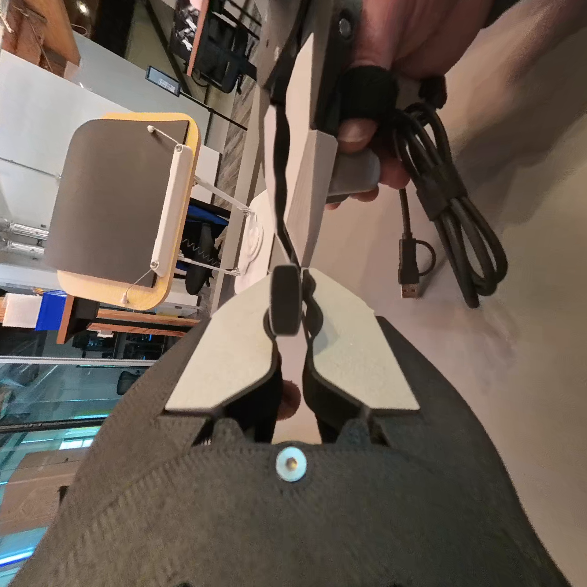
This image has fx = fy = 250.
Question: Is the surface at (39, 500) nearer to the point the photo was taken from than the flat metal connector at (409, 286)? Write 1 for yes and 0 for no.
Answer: 0

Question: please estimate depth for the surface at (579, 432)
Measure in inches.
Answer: 4.7

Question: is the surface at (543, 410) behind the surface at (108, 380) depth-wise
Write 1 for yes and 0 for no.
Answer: 0

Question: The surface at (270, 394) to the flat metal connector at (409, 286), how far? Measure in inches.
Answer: 6.4

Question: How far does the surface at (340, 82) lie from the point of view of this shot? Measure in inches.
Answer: 4.5

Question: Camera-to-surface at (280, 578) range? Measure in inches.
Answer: 1.4

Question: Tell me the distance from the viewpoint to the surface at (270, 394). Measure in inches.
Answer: 2.8

